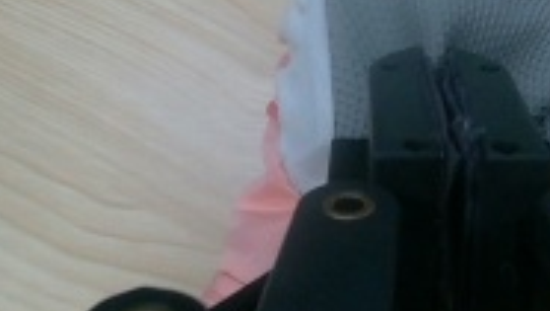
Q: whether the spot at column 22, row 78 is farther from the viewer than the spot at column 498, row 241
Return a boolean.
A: true
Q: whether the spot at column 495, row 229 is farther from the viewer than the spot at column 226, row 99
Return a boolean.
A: false
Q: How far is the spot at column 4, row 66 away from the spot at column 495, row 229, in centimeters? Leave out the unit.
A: 22.7
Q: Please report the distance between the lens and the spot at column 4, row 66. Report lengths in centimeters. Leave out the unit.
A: 26.1
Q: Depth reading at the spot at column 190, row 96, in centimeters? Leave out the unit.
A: 24.2
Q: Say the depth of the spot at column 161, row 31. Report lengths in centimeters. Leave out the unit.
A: 25.7
